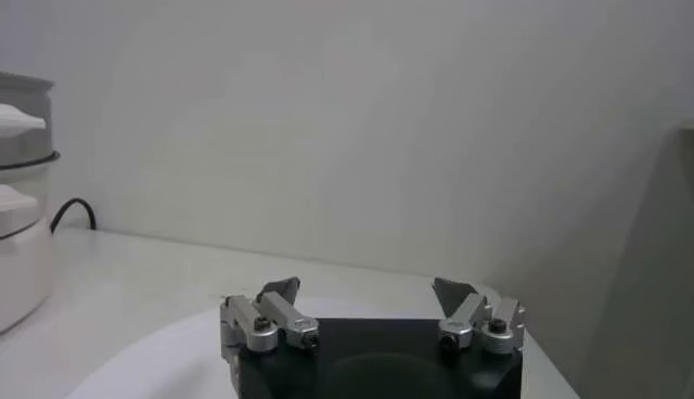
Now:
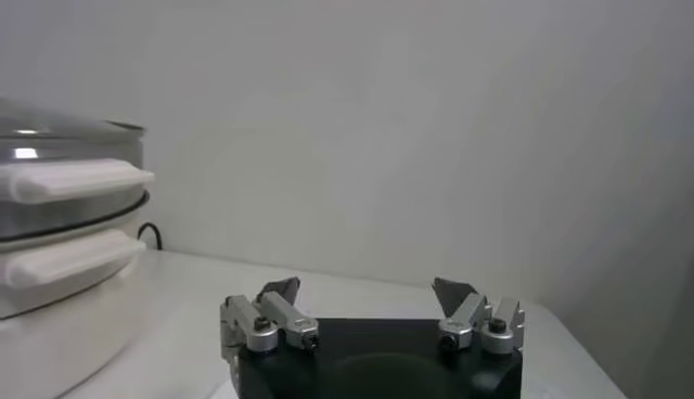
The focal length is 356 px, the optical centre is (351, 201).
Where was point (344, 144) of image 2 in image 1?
[290, 119]
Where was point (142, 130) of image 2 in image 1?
[50, 84]
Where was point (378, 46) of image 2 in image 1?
[325, 17]
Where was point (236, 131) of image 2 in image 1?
[177, 103]
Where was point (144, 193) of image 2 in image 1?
[53, 153]
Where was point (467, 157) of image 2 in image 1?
[415, 134]
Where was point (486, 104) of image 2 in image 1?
[433, 80]
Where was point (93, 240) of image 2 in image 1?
out of view
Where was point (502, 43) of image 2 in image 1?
[448, 18]
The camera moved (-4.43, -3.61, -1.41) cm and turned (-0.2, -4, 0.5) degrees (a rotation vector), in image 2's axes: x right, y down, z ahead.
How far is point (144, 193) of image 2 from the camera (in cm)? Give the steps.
Same point in image 1: (53, 153)
Lens distortion: small
Corrected for the turn = (53, 153) rotated by (0.2, 4, -0.5) degrees = (92, 157)
Shift in x = 92 - 144 = -52 px
Pixels from centre = 92 - 351 = -259 px
Depth = (focal length * move right - pixels from centre * move ahead) / shift = (356 * (-4.43) - (-259) * (-1.41)) / (-52) = (-1577.08 - 365.19) / (-52) = -1942.27 / (-52) = 37.4 cm
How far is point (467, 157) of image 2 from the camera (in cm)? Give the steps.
Same point in image 1: (415, 134)
Lens distortion: small
Corrected for the turn = (415, 134) rotated by (0.2, 4, -0.5) degrees = (440, 131)
Shift in x = 440 - 467 = -27 px
Pixels from centre = 440 - 351 = 89 px
Depth = (focal length * move right - pixels from centre * move ahead) / shift = (356 * (-4.43) - 89 * (-1.41)) / (-27) = (-1577.08 - (-125.49)) / (-27) = -1451.59 / (-27) = 53.8 cm
